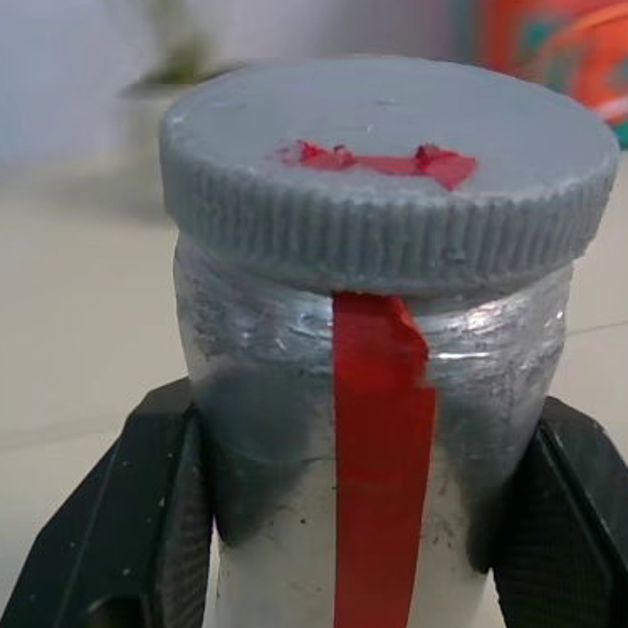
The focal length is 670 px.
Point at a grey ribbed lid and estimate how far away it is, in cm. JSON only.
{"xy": [358, 227], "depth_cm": 5.5}
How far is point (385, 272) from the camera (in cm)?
5.7
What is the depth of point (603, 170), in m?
0.061
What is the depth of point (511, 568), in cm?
7.9
